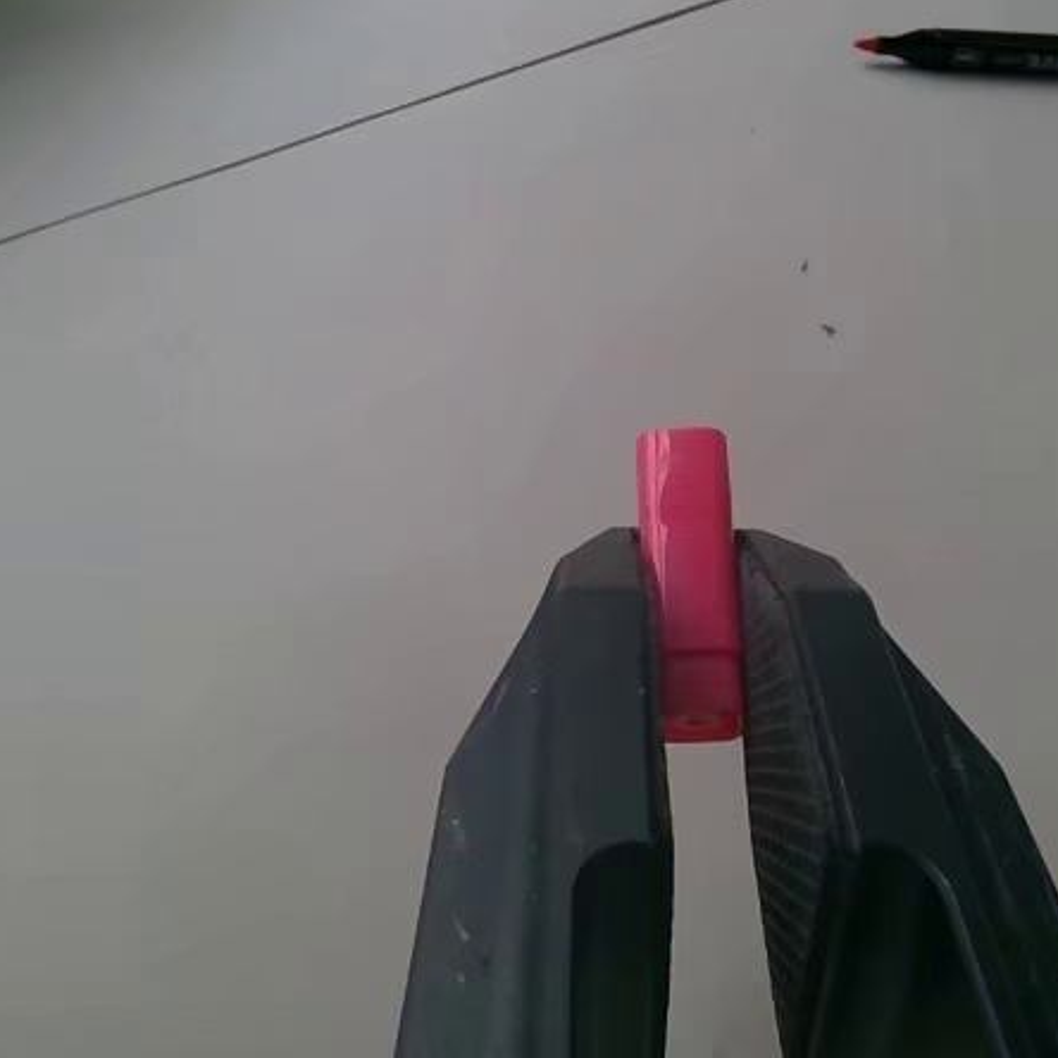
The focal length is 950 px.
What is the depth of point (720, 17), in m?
0.230
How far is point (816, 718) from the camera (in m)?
0.067
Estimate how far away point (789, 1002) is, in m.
0.069
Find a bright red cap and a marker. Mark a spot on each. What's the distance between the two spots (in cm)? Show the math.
Bright red cap: pixel (680, 463), depth: about 9.7 cm
Marker: pixel (949, 51), depth: about 22.5 cm
Gap in the image plane: about 12.8 cm
Depth gap = 22.5 - 9.7 = 12.8 cm
Straight-line distance = sqrt(gap in the image plane^2 + depth gap^2) = sqrt(12.8^2 + 12.8^2) = 18.1 cm
